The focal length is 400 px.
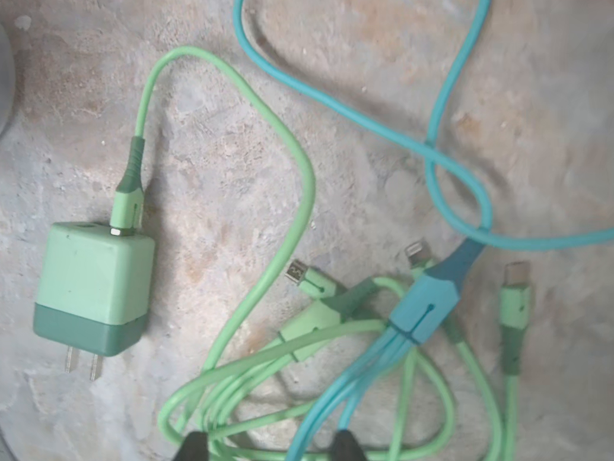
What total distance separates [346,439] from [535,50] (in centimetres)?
14.6

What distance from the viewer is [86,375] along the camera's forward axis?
0.187 metres

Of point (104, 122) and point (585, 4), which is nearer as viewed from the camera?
point (585, 4)

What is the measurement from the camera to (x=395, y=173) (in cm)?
16.5

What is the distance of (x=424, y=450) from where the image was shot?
169 mm

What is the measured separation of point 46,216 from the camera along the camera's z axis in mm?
184

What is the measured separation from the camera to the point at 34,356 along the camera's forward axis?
0.620 ft

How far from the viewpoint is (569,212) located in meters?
0.160

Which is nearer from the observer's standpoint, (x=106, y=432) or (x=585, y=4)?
(x=585, y=4)

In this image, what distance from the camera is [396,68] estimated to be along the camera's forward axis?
162 mm

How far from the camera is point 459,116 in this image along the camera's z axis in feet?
0.528

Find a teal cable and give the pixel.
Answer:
(426, 303)

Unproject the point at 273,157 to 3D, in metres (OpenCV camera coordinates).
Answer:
(-0.015, -0.029, 0.170)

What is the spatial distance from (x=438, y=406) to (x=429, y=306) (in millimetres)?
45

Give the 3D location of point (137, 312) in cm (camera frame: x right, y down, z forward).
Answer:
(-7.5, 3.3, 16.8)

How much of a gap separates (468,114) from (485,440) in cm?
12.0

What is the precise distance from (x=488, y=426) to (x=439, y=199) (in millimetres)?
86
